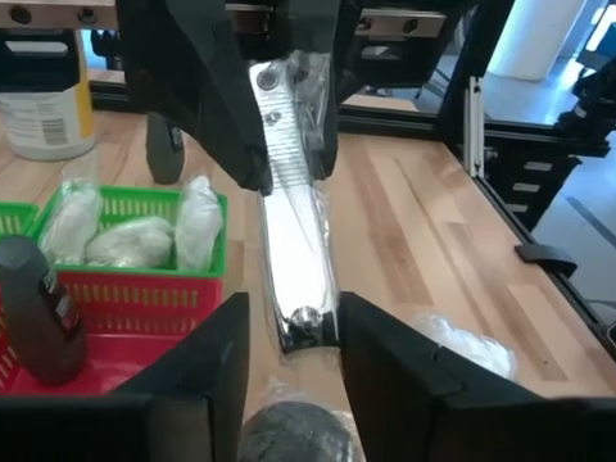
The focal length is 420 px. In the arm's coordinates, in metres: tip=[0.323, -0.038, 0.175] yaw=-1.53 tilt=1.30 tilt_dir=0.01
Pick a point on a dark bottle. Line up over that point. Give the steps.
Dark bottle: pixel (45, 329)
Going straight down, the gripper lands at: (298, 307)
Gap right in the picture ≈ -0.127 m
Gap up in the picture ≈ 0.086 m (as if seen from straight overhead; perspective puts the point's pixel below the landing spot)
Picture right, in the arm's axes = (cos(yaw), sin(yaw)) = (cos(-1.53), sin(-1.53)) = (0.041, -0.999)
Picture up, in the arm's axes = (-sin(yaw), cos(yaw)) = (0.999, 0.041)
Move = gap right × picture right + gap up × picture up = -0.127 × (0.041, -0.999) + 0.086 × (0.999, 0.041) = (0.081, 0.130) m
Target = tip + move = (0.323, -0.038) + (0.081, 0.130) = (0.404, 0.092) m
Length of the move = √(0.081² + 0.130²) = 0.153 m
Lined up before moving (within 0.02 m)? 0.153 ≥ 0.02, so no
